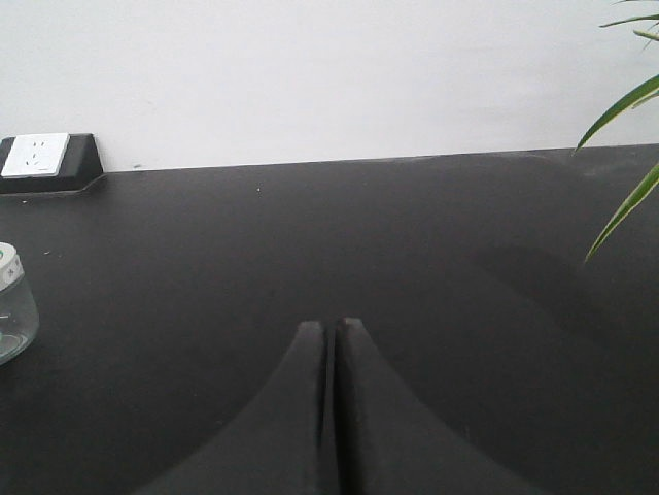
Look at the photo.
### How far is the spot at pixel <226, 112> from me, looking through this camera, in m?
0.852 m

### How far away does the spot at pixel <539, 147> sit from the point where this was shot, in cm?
88.6 cm

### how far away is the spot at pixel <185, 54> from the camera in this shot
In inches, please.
31.8 in

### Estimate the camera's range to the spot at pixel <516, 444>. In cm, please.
31.9 cm

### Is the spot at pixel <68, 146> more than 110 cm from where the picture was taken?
no

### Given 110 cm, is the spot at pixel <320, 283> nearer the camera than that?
yes

